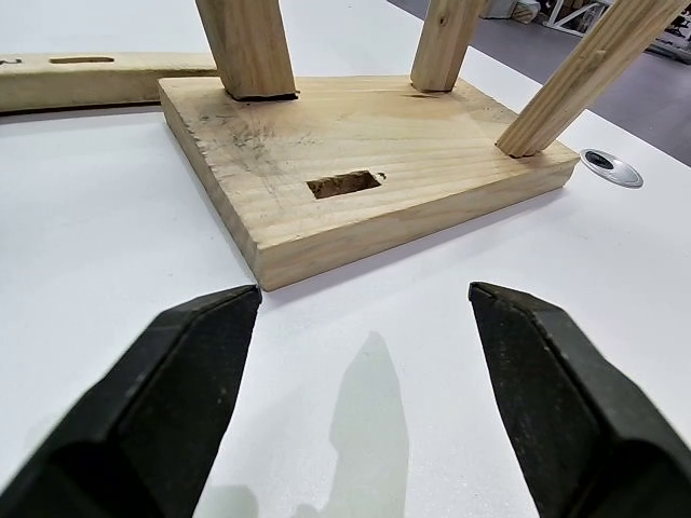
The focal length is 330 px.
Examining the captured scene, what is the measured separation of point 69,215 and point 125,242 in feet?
0.103

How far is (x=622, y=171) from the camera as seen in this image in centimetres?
28.9

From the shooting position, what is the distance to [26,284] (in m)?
0.125

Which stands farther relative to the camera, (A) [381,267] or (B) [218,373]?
(A) [381,267]

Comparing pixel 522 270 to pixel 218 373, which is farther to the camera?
pixel 522 270

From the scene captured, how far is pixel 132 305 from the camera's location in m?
0.127

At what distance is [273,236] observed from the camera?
0.128 metres

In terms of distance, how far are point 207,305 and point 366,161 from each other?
12.9 cm

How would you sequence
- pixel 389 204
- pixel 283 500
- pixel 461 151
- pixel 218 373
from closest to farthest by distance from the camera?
pixel 218 373 → pixel 283 500 → pixel 389 204 → pixel 461 151

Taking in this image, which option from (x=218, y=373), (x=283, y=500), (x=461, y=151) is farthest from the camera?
(x=461, y=151)

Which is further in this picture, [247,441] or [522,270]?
[522,270]

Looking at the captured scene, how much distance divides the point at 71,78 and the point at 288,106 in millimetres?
125

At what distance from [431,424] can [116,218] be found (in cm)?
16.4

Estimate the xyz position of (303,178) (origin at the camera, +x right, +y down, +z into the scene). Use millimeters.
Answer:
(-27, -46, 156)

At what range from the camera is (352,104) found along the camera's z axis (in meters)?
0.219

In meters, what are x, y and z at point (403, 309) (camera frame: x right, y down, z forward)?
(0.020, 0.016, 0.149)

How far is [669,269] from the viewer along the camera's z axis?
0.679ft

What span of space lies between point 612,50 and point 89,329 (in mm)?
263

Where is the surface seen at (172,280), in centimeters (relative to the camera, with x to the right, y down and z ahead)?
(-7.9, 0.2, 13.7)

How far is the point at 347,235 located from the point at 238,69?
0.384 feet

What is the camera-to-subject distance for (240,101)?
0.191 metres

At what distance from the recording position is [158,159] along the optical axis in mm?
185

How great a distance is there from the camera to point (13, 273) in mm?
126
